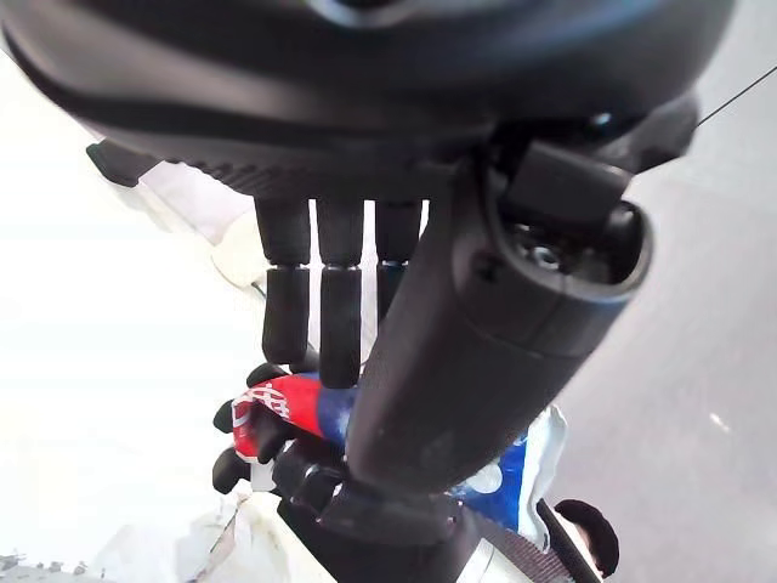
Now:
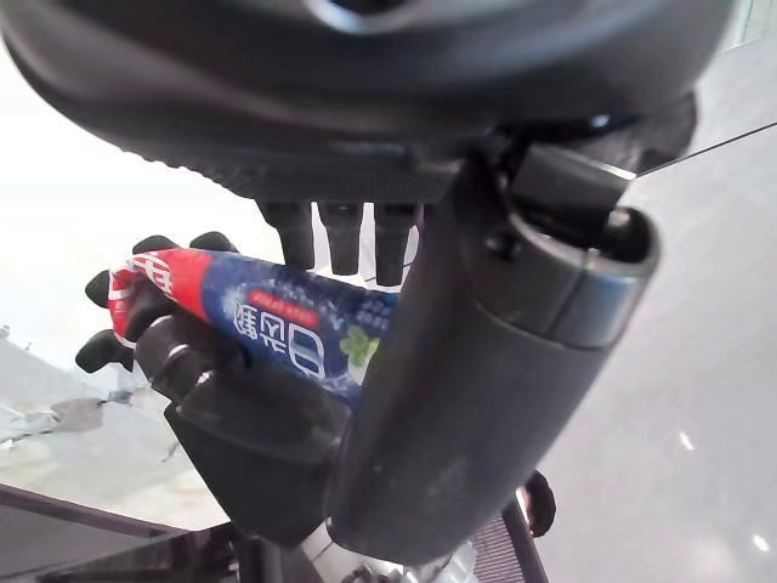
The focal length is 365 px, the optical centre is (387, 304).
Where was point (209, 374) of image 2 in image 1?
on the gripper
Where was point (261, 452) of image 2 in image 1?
on the gripper
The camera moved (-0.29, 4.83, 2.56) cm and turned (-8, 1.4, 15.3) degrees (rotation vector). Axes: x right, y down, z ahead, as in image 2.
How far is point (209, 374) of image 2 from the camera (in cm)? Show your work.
Match in image 1: it moves with the camera, so can't triangulate
Depth by eye: about 5.8 cm
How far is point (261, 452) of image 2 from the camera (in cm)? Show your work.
Match in image 1: it moves with the camera, so can't triangulate
Depth by eye: about 6.8 cm
